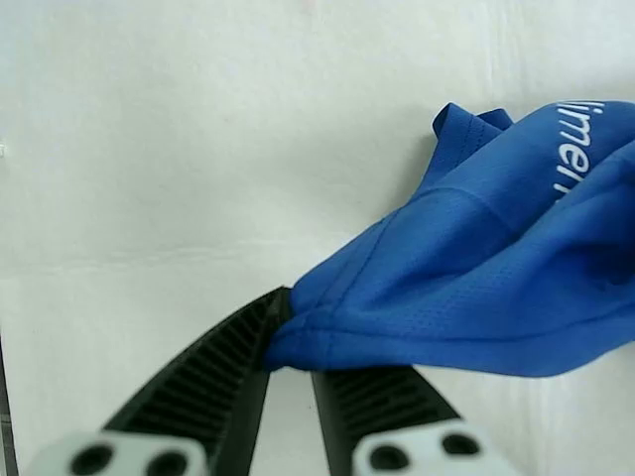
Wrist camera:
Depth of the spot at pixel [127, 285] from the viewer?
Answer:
336 mm.
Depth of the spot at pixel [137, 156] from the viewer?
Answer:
326 mm.
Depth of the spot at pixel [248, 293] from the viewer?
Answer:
301 mm.
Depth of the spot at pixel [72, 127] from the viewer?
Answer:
345 mm.
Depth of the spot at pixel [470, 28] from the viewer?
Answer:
246 mm.
